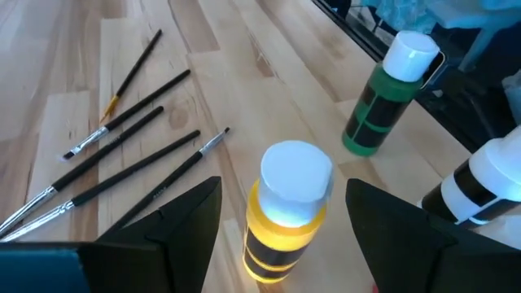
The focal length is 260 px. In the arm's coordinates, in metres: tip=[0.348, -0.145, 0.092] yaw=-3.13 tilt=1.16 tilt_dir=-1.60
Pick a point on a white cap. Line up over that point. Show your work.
White cap: pixel (290, 207)
Where the gripper would land: (286, 194)
Gap right in the picture ≈ -0.001 m
Gap up in the picture ≈ -0.014 m
Picture right, in the arm's axes = (cos(yaw), sin(yaw)) = (cos(-3.13), sin(-3.13)) = (-1.000, -0.012)
Picture up, in the arm's axes = (-sin(yaw), cos(yaw)) = (0.012, -1.000)
Move = gap right × picture right + gap up × picture up = -0.001 × (-1.000, -0.012) + (-0.014) × (0.012, -1.000) = (0.001, 0.014) m
Target = tip + move = (0.348, -0.145) + (0.001, 0.014) = (0.349, -0.131) m
Length of the move = √(0.001² + 0.014²) = 0.014 m
Already lined up (within 0.02 m)? 0.014 < 0.02, so yes
